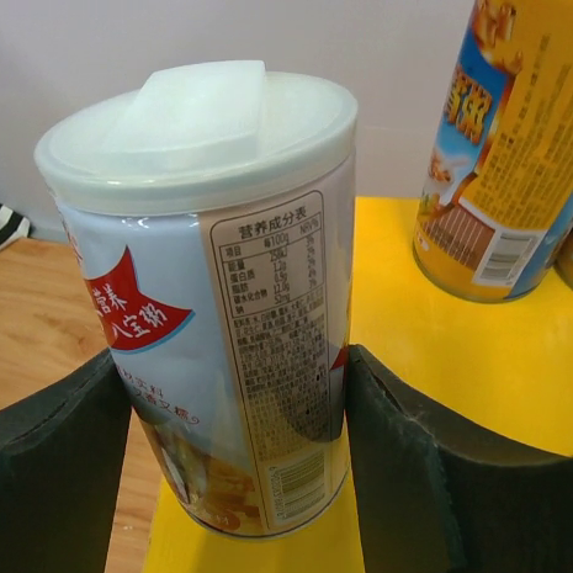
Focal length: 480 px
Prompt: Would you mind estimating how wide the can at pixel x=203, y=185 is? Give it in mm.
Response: 57 millimetres

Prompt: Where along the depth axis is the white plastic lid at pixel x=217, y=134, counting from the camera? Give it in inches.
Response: 3.2 inches

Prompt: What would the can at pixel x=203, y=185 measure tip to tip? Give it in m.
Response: 0.125 metres

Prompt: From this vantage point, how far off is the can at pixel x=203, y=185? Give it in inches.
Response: 3.0 inches

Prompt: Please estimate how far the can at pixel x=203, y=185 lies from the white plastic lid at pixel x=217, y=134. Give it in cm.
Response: 1.2 centimetres

